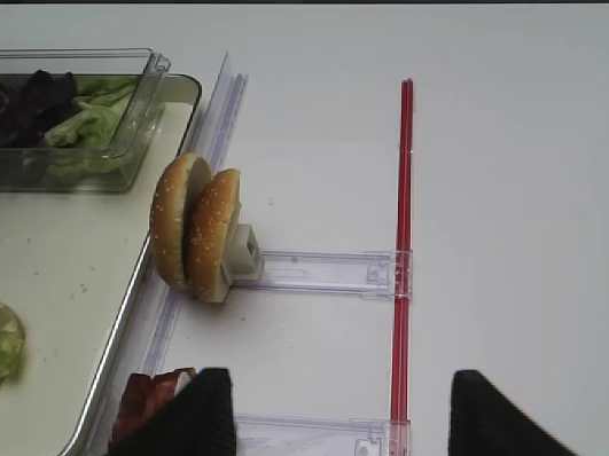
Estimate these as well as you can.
Query: How far forward along the tool axis does the red strip at column 399, row 386 sit relative to the gripper's fingertips?
(1) 18.2 centimeters (2) 12.9 centimeters
Result: 1
Query: Estimate how far the red strip at column 399, row 386 sits to the left or right of the gripper tips.
(1) 3.6 centimeters left (2) 3.6 centimeters right
Result: 2
Query: From the wrist camera's point of view, how high or low is the red strip at column 399, row 386 relative to the gripper's aim?
(1) 12.9 centimeters down (2) 12.9 centimeters up
Result: 1
